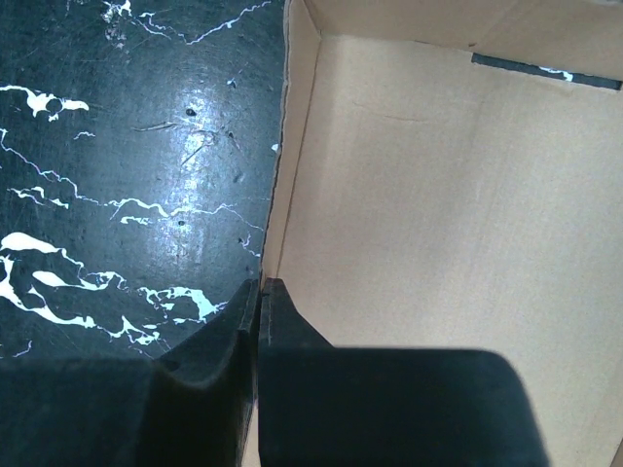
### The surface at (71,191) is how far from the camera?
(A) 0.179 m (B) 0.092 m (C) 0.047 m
(A)

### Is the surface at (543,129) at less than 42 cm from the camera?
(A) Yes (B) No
(A)

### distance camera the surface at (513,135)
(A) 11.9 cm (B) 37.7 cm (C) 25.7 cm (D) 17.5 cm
(D)

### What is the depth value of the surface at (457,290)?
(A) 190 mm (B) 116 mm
(A)

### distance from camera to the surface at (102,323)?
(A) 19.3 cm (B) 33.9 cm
(A)

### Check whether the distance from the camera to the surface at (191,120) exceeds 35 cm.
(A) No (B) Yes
(A)

